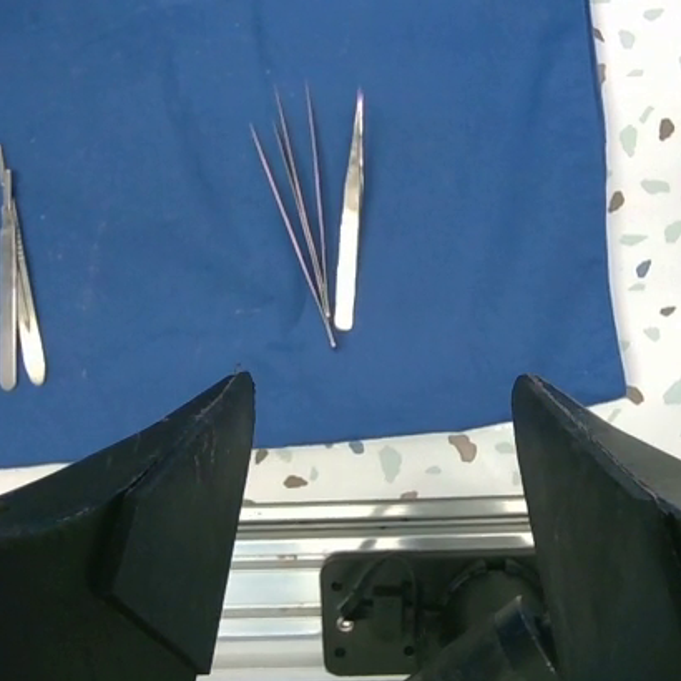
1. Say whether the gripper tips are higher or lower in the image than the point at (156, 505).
higher
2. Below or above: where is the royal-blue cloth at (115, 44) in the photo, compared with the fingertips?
above
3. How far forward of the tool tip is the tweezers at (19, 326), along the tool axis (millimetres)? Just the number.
150
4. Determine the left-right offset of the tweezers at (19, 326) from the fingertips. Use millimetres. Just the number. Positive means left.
211
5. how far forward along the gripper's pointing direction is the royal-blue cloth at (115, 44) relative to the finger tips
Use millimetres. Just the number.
262
